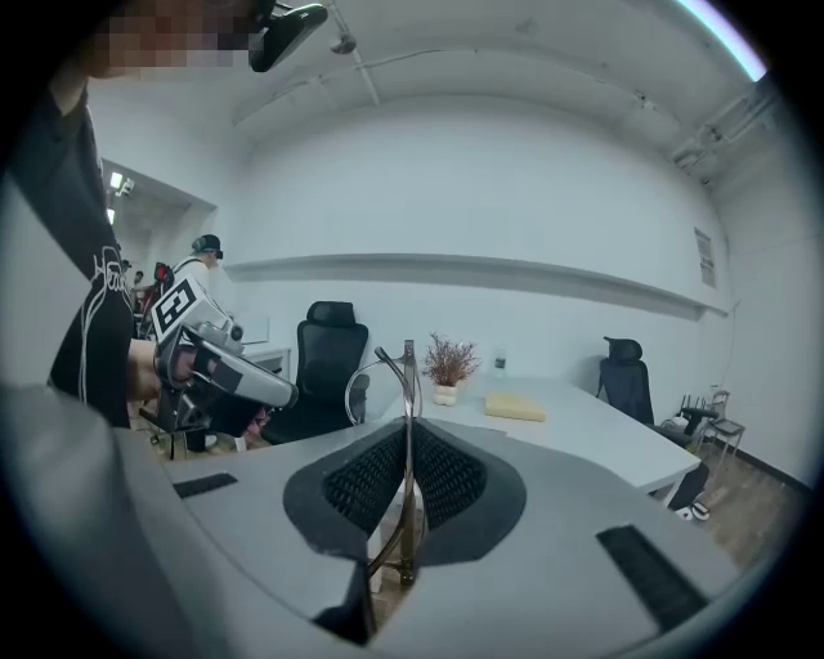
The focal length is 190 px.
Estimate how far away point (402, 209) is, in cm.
121.1
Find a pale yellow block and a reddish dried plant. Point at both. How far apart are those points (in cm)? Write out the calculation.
Pale yellow block: pixel (507, 406), depth: about 64.8 cm
Reddish dried plant: pixel (451, 362), depth: about 71.2 cm
Gap across the image: about 26.5 cm
Depth gap = 71.2 - 64.8 = 6.4 cm
Straight-line distance = sqrt(gap across the image^2 + depth gap^2) = sqrt(26.5^2 + 6.4^2) = 27.3 cm
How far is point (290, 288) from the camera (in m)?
1.545
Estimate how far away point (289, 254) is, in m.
1.389
